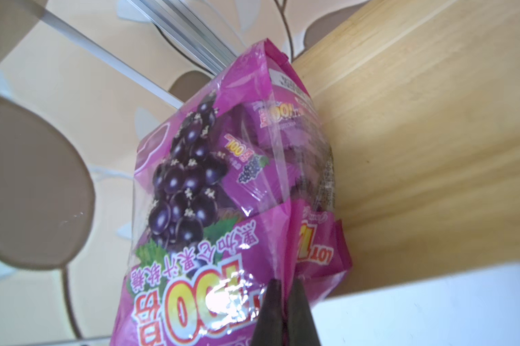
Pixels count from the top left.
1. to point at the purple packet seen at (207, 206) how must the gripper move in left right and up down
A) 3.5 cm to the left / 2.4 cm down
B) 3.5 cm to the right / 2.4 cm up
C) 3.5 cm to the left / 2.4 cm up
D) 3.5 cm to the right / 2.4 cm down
C
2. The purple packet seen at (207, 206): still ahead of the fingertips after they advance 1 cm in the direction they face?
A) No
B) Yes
B
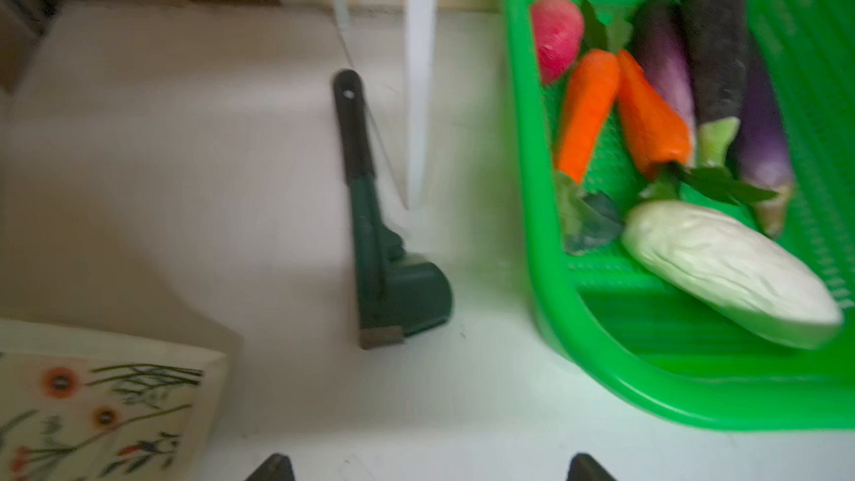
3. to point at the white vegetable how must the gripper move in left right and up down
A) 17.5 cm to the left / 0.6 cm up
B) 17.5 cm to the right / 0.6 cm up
B
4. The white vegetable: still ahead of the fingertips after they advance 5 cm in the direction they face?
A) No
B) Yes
B
